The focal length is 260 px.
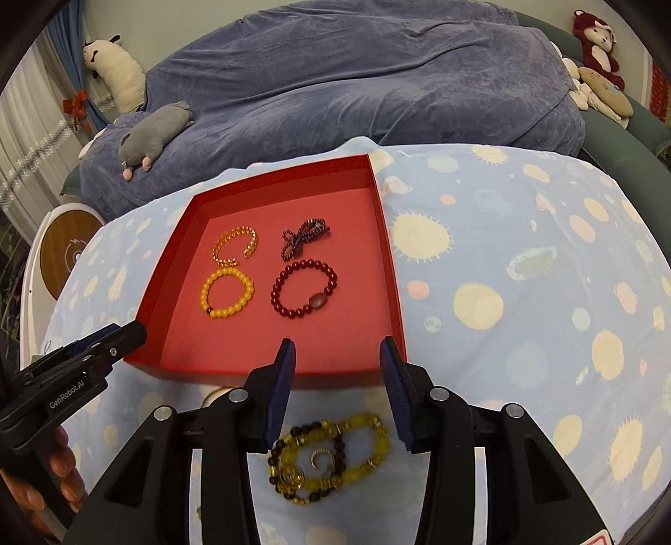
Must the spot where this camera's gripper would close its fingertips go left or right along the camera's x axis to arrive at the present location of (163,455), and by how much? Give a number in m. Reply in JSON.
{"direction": "left", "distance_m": 0.049}

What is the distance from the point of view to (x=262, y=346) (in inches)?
8.52

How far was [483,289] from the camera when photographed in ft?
0.682

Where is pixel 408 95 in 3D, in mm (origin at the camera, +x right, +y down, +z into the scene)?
(232, -605, 662)

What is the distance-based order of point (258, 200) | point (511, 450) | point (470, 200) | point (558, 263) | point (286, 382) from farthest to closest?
point (258, 200) > point (470, 200) > point (558, 263) > point (286, 382) > point (511, 450)

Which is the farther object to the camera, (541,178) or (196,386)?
(541,178)

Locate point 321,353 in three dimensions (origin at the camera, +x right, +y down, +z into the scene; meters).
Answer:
(-0.013, 0.057, 0.204)

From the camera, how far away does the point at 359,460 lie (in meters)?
0.151

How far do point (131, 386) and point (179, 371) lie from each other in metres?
0.134

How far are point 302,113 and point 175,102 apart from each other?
968 mm

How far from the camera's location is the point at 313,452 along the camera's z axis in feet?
0.522

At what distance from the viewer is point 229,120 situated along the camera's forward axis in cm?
84.8

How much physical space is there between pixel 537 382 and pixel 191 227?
1.357 ft

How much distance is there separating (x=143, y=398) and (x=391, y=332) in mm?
266

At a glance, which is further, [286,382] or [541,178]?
[541,178]

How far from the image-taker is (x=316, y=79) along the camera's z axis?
0.867 m

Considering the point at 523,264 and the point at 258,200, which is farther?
the point at 258,200

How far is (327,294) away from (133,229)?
0.469 m

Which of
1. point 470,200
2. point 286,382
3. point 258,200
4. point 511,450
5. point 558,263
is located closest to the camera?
point 511,450

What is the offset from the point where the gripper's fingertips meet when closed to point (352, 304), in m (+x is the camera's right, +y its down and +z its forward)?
(0.012, -0.017, 0.095)

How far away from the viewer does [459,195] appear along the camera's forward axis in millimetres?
283

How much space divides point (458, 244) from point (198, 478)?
0.331 metres

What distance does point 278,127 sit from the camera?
71.2cm

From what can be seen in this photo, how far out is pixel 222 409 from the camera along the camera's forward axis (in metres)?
0.069

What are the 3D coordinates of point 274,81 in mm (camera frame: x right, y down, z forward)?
(-279, -900, 884)

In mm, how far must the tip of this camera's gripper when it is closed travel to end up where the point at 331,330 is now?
84

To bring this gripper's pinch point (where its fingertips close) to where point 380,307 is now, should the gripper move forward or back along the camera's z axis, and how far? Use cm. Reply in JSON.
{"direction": "forward", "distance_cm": 8.7}
